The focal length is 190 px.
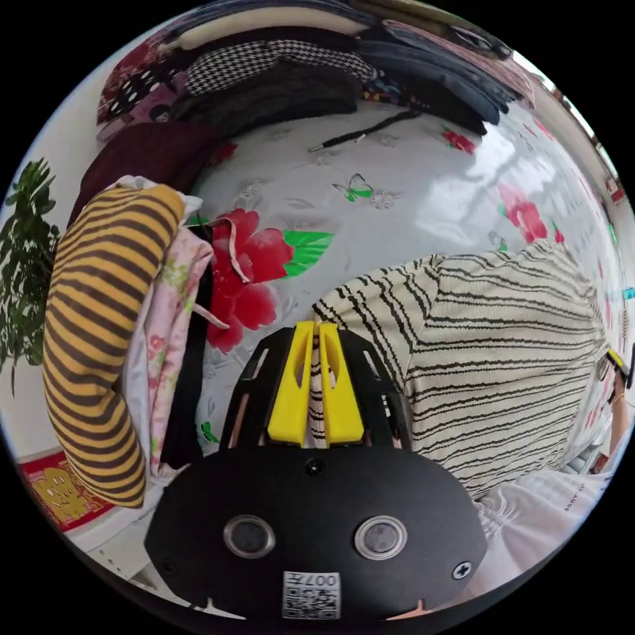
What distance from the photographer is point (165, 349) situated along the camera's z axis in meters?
0.145

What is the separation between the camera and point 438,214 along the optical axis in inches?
8.88

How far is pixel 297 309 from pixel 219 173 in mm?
331

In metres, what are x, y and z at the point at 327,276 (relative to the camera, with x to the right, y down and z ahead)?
(0.009, -0.062, 0.245)

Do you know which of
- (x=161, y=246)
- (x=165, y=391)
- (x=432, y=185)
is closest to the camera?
(x=161, y=246)

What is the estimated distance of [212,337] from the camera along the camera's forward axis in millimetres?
266

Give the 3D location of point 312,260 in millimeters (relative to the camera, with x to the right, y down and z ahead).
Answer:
(-11, -86, 247)

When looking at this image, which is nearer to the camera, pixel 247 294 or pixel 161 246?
pixel 161 246

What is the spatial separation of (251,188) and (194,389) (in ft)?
1.136

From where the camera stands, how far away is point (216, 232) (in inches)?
10.43

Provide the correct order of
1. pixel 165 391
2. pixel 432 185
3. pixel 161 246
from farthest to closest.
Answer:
pixel 432 185 → pixel 165 391 → pixel 161 246

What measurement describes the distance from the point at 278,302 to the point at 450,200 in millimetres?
326

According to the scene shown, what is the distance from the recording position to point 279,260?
25.3cm

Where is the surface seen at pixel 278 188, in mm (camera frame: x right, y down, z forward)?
(-68, -220, 254)

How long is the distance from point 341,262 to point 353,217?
0.234 ft

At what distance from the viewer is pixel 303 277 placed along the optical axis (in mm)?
249

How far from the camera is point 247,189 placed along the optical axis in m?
0.260

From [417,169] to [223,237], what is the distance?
1.147 feet

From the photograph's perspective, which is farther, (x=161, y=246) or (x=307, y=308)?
(x=307, y=308)

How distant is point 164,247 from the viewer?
0.382ft

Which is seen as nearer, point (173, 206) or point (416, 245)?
point (173, 206)

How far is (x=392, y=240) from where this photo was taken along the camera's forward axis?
0.770 feet

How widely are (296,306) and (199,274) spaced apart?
129mm
